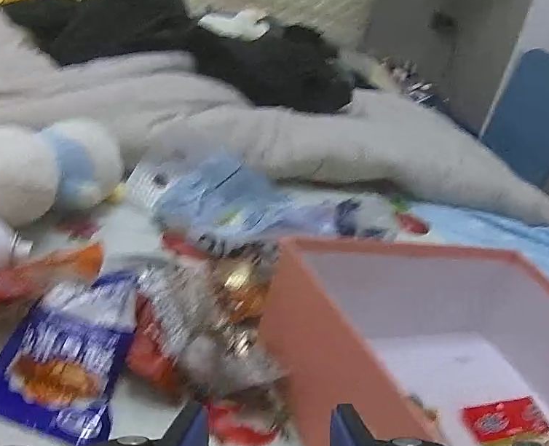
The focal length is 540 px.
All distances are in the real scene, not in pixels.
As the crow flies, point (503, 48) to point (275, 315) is 1884 mm.
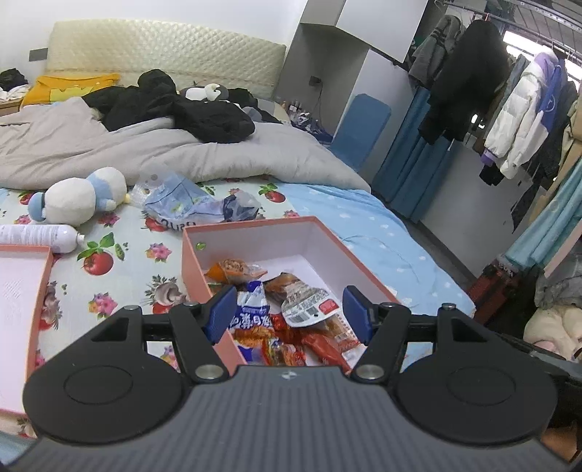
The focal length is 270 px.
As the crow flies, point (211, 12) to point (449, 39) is 1572 mm.
